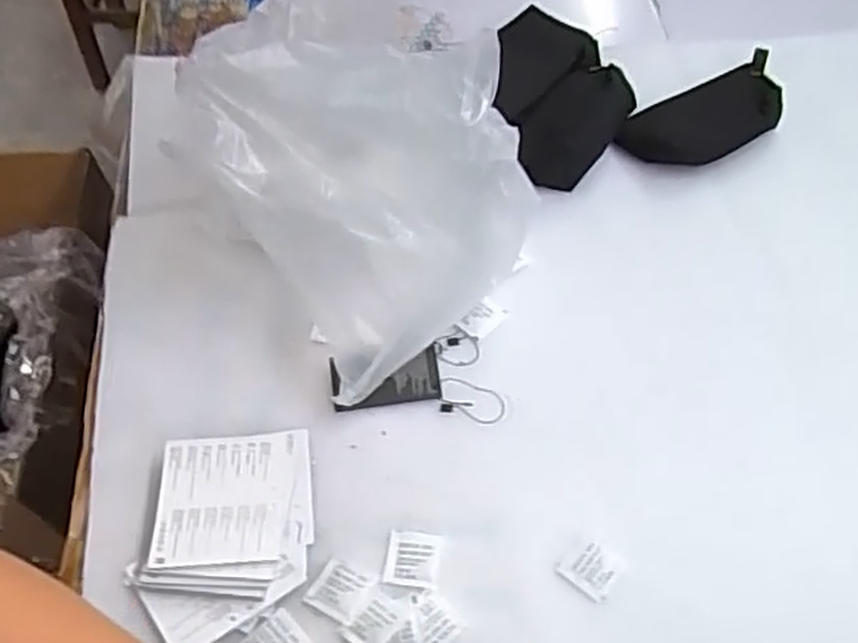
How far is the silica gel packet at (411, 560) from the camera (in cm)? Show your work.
Edges: (417, 532), (406, 588)
True size ≈ 4.3 cm
Size in the image = √((417 − 406)² + (588 − 532)²) = 57 px
Focal length ≈ 780 px
Depth = focal length × true size ÷ size in the image = 780 × 4.3 ÷ 57 = 58.8 cm
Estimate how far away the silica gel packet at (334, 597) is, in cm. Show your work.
Edges: (354, 567), (323, 616)
True size ≈ 4.2 cm
Size in the image = √((354 − 323)² + (616 − 567)²) = 58 px
Depth = focal length × true size ÷ size in the image = 780 × 4.2 ÷ 58 = 56.5 cm
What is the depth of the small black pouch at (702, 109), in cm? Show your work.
Edges: (634, 159), (777, 84)
True size ≈ 17.4 cm
Size in the image = √((777 − 634)² + (159 − 84)²) = 161 px
Depth = focal length × true size ÷ size in the image = 780 × 17.4 ÷ 161 = 84.3 cm
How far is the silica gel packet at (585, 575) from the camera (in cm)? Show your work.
Edges: (567, 552), (614, 587)
True size ≈ 4.5 cm
Size in the image = √((614 − 567)² + (587 − 552)²) = 59 px
Depth = focal length × true size ÷ size in the image = 780 × 4.5 ÷ 59 = 59.5 cm
